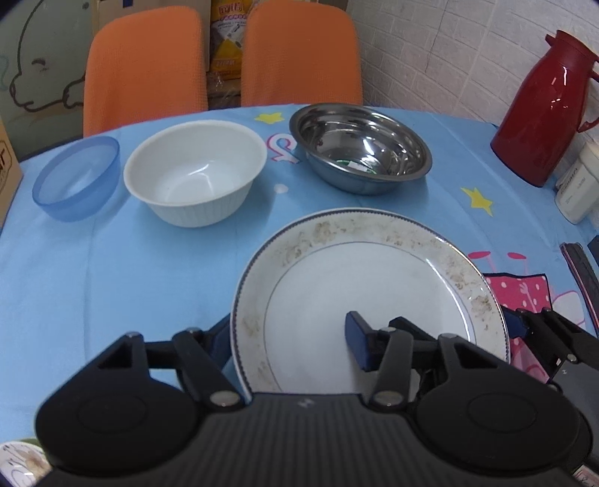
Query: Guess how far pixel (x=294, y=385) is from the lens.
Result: 0.134 meters
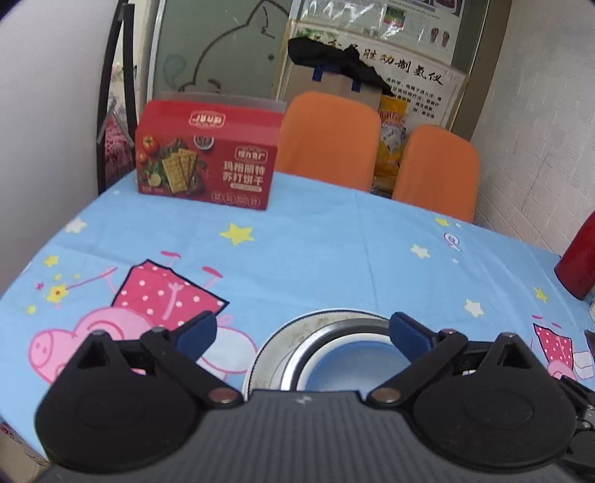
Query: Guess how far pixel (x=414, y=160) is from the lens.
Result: 0.922 meters
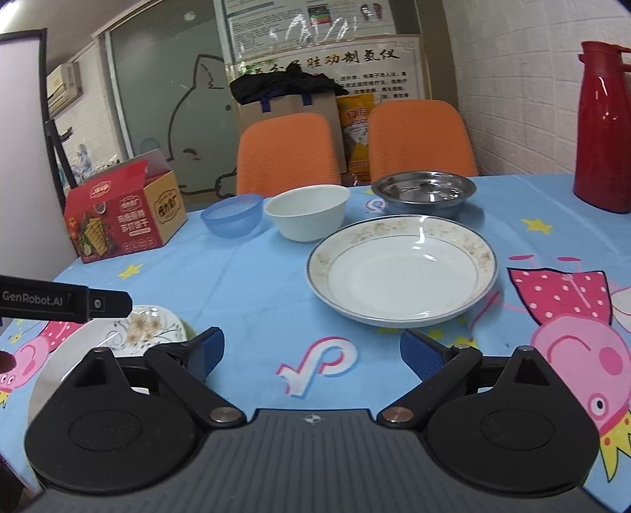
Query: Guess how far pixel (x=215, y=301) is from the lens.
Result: 0.291 meters
